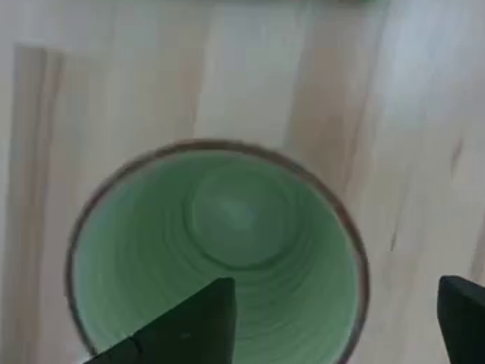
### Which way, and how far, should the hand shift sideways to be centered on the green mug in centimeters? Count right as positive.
-5.1

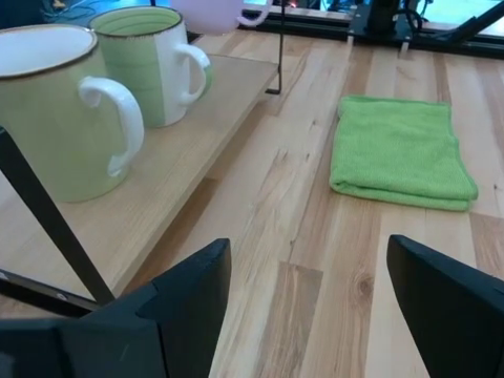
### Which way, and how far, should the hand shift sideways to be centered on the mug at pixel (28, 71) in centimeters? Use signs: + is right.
-16.8

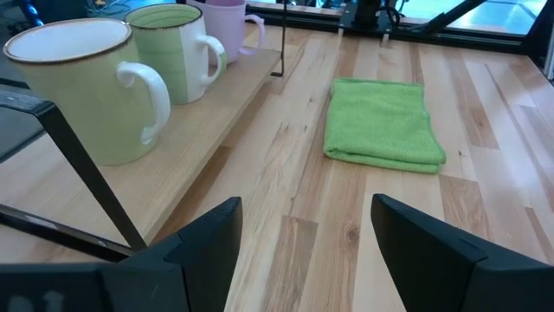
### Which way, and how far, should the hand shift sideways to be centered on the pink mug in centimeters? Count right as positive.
-9.9

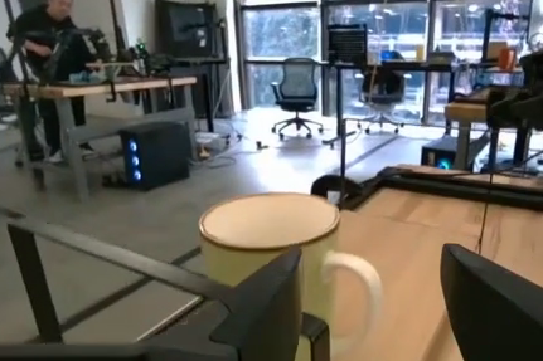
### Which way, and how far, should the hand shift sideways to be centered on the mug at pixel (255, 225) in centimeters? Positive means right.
-6.4

